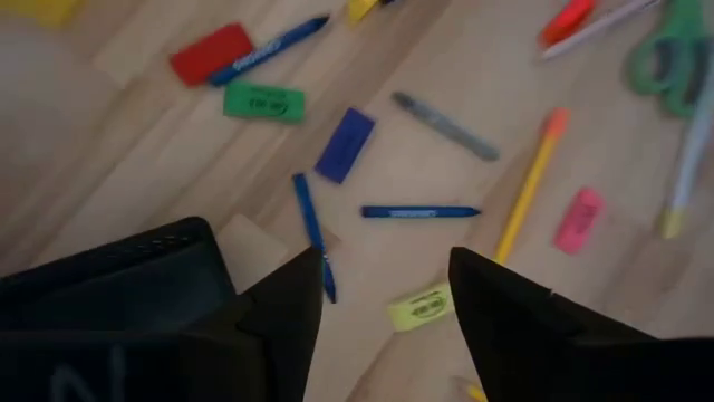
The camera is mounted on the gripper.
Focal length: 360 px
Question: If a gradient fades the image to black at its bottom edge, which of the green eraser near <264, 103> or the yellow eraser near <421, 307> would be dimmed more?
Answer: the yellow eraser

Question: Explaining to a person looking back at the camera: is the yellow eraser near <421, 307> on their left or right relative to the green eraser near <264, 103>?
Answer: left

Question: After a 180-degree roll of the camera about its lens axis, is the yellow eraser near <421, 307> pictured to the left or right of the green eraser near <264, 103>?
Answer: left

